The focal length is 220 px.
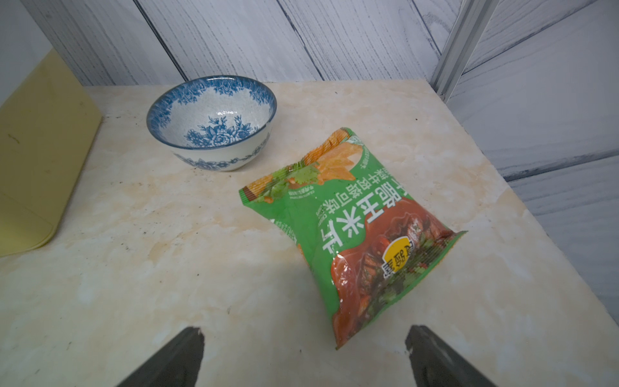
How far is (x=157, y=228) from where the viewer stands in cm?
19.3

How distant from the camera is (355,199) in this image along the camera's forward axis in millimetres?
144

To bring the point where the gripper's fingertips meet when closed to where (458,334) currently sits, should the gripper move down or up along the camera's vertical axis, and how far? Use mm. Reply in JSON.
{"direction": "down", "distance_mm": 34}

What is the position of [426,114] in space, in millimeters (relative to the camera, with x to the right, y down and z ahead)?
(171, -119, 308)

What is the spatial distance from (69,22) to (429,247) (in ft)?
1.65

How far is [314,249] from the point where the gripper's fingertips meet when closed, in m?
0.06

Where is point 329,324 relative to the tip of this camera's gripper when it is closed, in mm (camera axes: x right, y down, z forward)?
(16, 28, 57)

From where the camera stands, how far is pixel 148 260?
176 millimetres

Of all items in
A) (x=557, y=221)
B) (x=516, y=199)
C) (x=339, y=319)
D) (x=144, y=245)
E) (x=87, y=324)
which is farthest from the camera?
(x=557, y=221)

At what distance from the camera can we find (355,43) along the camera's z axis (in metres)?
0.33

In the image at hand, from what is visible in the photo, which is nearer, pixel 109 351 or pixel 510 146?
pixel 109 351

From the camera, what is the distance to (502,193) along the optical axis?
226 millimetres

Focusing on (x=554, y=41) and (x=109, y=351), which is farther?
(x=554, y=41)

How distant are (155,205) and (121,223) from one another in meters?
0.03

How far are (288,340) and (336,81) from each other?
35.2cm

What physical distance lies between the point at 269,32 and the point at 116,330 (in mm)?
366

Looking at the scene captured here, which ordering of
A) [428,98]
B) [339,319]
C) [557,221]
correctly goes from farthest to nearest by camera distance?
[428,98]
[557,221]
[339,319]

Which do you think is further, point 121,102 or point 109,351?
point 121,102

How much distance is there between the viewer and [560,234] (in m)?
0.24

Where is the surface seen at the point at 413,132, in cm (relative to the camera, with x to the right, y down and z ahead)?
(14.0, -8.7, 28.2)

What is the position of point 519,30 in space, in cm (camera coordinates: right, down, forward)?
(26.6, -20.3, 27.0)

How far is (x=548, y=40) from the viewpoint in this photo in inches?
9.67

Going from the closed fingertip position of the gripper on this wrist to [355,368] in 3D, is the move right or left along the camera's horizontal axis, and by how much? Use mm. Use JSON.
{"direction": "right", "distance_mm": 31}

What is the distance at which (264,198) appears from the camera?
15.8cm

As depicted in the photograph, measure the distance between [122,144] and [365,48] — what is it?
35.9 centimetres

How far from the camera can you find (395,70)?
36.4cm

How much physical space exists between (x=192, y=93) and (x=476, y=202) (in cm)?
31.5
